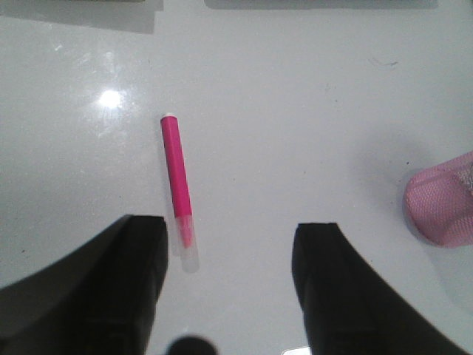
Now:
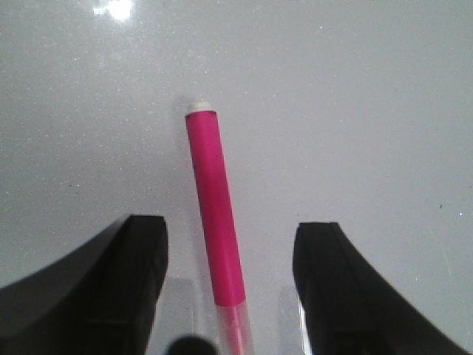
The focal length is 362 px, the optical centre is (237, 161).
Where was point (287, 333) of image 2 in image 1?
[216, 238]
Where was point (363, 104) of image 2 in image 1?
[258, 117]
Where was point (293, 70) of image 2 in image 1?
[219, 99]
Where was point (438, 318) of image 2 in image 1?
hidden
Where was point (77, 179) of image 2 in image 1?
[100, 152]
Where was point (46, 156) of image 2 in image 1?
[84, 140]
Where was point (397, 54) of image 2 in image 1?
[276, 92]
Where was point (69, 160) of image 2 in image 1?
[96, 142]
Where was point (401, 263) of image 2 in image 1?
[283, 201]
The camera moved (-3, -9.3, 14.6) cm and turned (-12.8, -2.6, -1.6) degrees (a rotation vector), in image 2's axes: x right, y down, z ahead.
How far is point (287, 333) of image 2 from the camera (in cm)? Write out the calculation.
In image 1: (216, 238)
Lens distortion: small
Without the rotation = (216, 238) rotated by (12.8, 2.6, 1.6) degrees = (232, 156)
Disparity in y = 156 - 333 = -177 px
Pixels from centre = 156 - 161 = -5 px
Depth = (focal length * move down - pixels from centre * move ahead) / disparity = (362 * (-9.3) - (-5) * 14.6) / (-177) = (-3366.6 - (-73)) / (-177) = -3293.6 / (-177) = 18.6 cm
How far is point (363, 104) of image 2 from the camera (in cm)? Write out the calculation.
In image 1: (258, 117)
Lens distortion: small
Without the rotation = (258, 117) rotated by (12.8, 2.6, 1.6) degrees = (279, 32)
Disparity in x = 279 - 363 = -84 px
Pixels from centre = 279 - 237 = 42 px
Depth = (focal length * move right - pixels from centre * move ahead) / disparity = (362 * (-3) - 42 * 14.6) / (-84) = (-1086 - 613.2) / (-84) = -1699.2 / (-84) = 20.2 cm
